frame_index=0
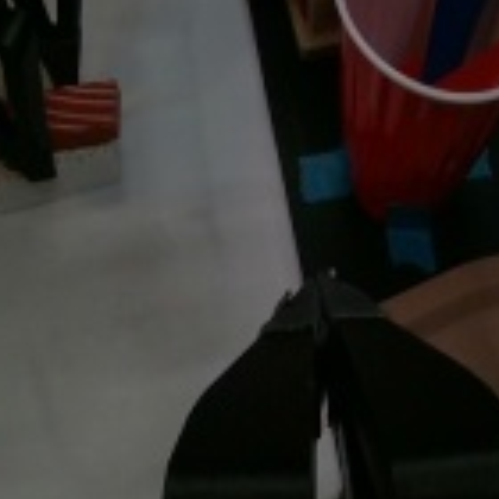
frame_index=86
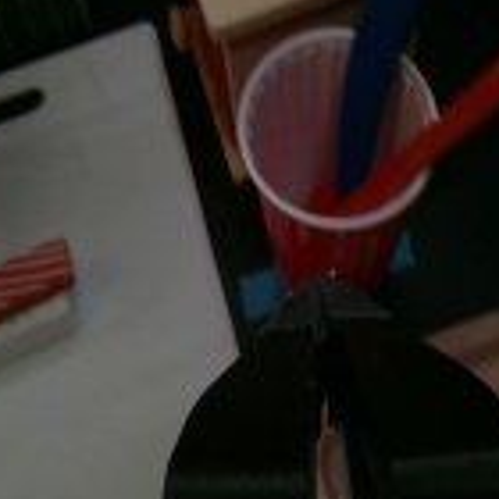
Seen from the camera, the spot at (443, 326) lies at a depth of 343 mm.
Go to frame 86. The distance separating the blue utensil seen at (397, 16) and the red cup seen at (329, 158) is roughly 90 mm.
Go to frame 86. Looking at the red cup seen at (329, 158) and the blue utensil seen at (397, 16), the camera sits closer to the blue utensil.
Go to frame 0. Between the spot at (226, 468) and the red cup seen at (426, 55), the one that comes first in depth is the spot at (226, 468).
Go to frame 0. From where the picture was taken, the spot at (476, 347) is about 290 mm away.
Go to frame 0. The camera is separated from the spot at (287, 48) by 373 mm.
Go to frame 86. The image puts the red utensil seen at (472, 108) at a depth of 231 mm.
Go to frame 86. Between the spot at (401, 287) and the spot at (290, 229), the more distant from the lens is the spot at (401, 287).
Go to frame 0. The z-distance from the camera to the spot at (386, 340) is 103 mm.
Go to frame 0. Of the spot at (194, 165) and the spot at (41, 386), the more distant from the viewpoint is the spot at (194, 165).
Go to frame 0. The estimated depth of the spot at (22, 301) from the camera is 310 mm.
